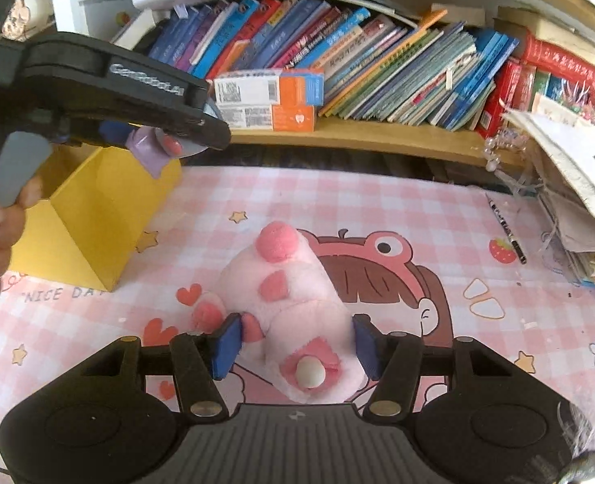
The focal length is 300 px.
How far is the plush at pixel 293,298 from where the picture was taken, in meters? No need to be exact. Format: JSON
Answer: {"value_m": 0.13}
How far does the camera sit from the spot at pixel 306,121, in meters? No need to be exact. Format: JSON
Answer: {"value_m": 0.39}
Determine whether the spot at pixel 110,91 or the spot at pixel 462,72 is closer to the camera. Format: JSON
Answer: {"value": "spot at pixel 110,91"}
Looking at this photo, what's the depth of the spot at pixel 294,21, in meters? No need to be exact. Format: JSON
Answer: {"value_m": 0.34}
